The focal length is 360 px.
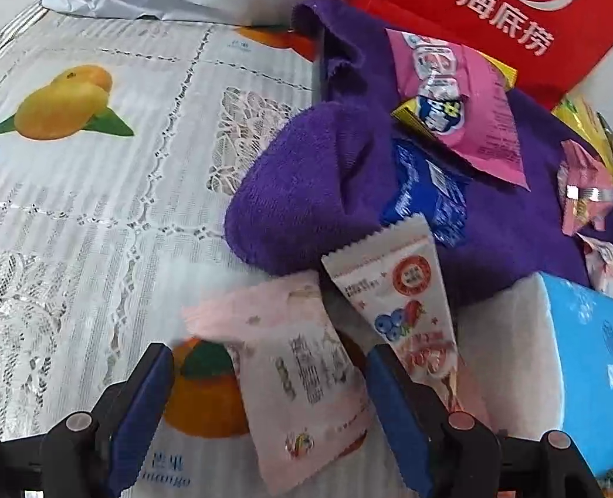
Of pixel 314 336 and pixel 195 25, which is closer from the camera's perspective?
pixel 314 336

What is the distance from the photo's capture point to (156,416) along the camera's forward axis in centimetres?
8.9

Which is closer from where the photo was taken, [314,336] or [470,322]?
[314,336]

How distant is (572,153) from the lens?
22.6 centimetres

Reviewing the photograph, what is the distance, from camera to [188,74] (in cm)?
18.6

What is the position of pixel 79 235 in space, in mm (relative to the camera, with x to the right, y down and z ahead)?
(-91, -6, 125)

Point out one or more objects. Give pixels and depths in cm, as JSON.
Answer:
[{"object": "pale pink packet", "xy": [305, 388], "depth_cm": 11.1}, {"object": "purple towel", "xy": [325, 189], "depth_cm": 12.5}]

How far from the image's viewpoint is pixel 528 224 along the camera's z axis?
221 millimetres

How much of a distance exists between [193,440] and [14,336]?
77mm

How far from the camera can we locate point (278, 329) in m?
0.112

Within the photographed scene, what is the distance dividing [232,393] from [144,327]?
40 mm

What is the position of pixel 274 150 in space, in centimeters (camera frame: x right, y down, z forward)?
(-1.2, -3.7, 13.1)

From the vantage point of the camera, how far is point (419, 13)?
0.776 feet

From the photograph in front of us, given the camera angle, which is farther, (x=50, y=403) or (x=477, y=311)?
(x=477, y=311)

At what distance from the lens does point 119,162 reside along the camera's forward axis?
0.146 m

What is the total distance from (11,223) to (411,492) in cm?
20.3

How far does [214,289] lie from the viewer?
0.439 ft

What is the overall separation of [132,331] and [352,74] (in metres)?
0.178
